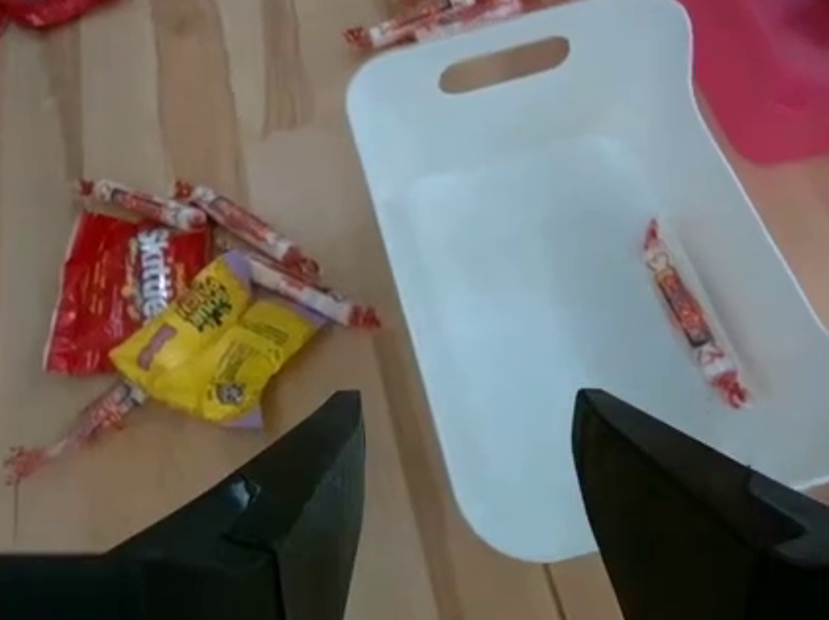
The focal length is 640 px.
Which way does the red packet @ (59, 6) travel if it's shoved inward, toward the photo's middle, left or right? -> right
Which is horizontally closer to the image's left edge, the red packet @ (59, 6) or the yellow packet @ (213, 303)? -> the red packet
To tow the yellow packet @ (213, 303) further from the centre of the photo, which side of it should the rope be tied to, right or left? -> left
